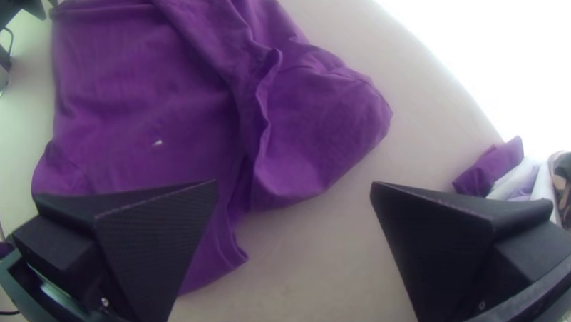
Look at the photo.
Input: Please determine how far apart pixel (x=151, y=145) and pixel (x=218, y=274) are.
A. 0.077 metres
B. 0.041 metres
C. 0.142 metres
Output: C
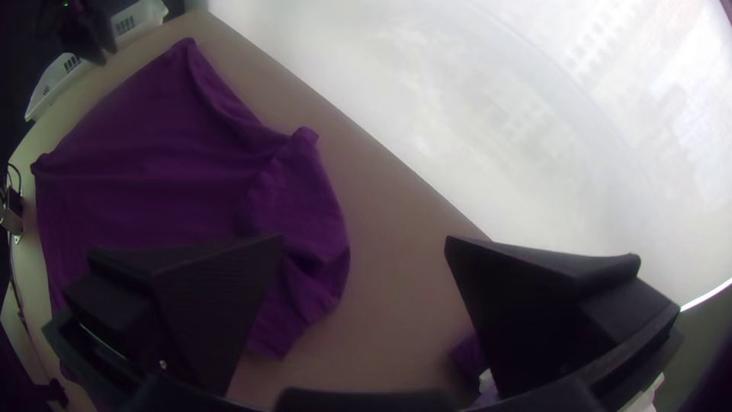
Input: Please determine how far apart pixel (x=554, y=112) and pixel (x=345, y=378) are.
A. 0.312 metres
B. 0.106 metres
C. 0.536 metres
D. 0.182 metres
Output: C
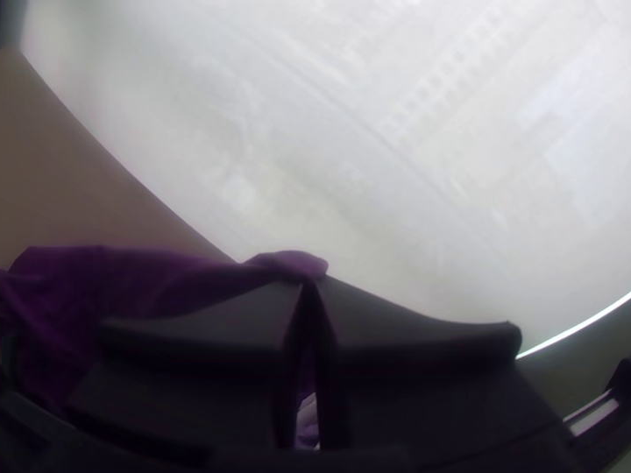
Input: Please determine how far apart pixel (x=532, y=257) and pixel (x=381, y=305) are.
A. 2.985 metres
B. 0.672 metres
C. 0.319 metres
D. 1.416 metres
Output: B
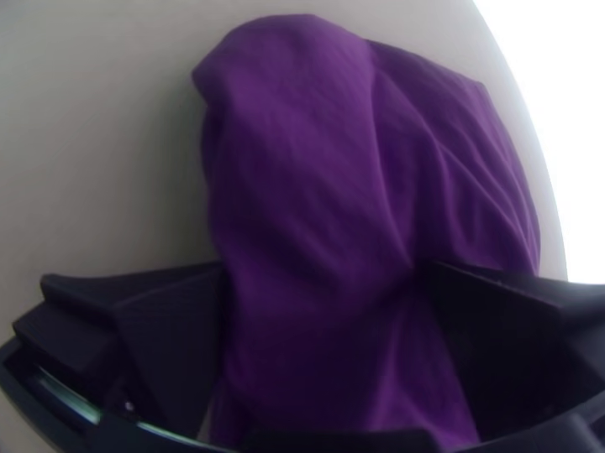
Input: Please determine how far apart pixel (x=190, y=72) and pixel (x=221, y=26) are.
A. 0.046 metres
B. 0.027 metres
Output: B
